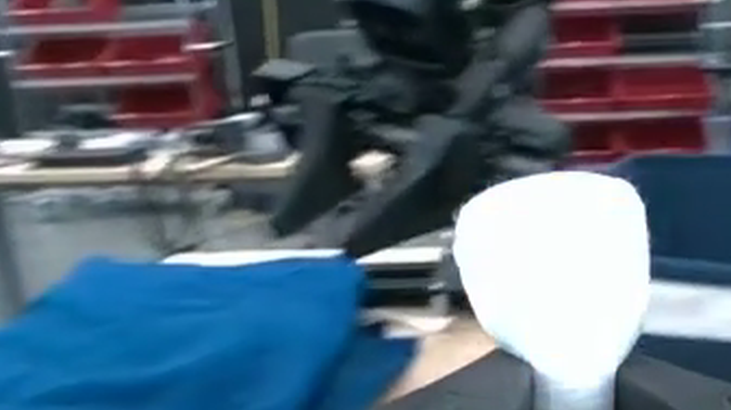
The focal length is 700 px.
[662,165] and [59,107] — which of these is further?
[59,107]

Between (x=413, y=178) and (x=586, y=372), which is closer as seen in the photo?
(x=586, y=372)

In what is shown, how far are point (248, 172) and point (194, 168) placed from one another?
0.146 m

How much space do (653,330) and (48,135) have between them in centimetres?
265.4

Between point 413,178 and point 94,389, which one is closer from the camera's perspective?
point 413,178

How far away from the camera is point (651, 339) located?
29.2 centimetres

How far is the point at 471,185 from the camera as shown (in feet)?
1.096

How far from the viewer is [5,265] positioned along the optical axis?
2.559 m

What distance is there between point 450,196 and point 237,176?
1.585 meters

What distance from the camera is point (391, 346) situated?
0.521 metres

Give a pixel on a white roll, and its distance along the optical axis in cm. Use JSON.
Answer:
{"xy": [547, 270], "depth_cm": 10.2}

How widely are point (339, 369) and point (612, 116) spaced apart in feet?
10.948

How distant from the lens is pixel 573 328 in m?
0.099

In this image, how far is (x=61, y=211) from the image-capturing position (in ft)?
13.557

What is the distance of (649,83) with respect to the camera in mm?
3420

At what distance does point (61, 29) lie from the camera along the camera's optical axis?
13.242ft

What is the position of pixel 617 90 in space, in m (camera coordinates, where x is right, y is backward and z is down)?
(1.282, -3.471, -0.593)

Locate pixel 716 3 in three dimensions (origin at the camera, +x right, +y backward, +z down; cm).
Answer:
(174.9, -332.9, -102.0)
